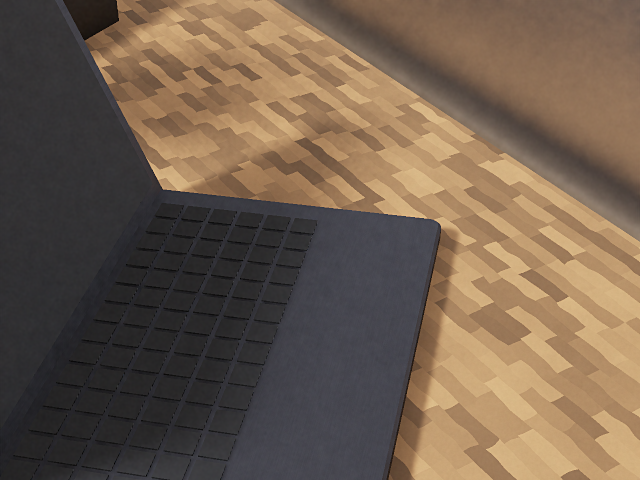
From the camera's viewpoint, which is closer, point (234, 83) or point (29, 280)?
point (29, 280)

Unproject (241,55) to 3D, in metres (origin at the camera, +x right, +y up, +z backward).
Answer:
(-0.070, 0.164, -0.999)

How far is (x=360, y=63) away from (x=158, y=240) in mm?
318

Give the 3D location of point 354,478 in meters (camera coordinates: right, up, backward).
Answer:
(0.018, -0.122, -0.575)

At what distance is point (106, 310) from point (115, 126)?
0.14 meters

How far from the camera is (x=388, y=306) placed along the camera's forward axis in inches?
27.11

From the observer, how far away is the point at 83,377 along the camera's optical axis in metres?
0.64

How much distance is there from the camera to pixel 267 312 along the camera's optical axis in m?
0.68

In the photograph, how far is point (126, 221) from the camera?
29.43 inches

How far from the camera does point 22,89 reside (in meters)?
0.67

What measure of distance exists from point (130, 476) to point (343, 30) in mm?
590

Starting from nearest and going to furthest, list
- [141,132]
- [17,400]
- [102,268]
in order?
[17,400]
[102,268]
[141,132]

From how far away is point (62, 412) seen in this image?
0.61m

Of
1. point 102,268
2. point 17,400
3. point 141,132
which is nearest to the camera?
point 17,400

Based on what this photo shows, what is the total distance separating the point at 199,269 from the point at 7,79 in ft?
0.55

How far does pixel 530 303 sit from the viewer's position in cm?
70.9

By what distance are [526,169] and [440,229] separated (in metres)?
0.12

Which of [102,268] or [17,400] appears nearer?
[17,400]

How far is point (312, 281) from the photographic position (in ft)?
2.33

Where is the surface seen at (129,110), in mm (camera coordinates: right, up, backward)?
(-156, 106, -919)

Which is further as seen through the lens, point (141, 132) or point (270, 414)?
point (141, 132)

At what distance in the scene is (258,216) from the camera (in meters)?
0.77

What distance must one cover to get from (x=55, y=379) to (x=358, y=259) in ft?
0.68
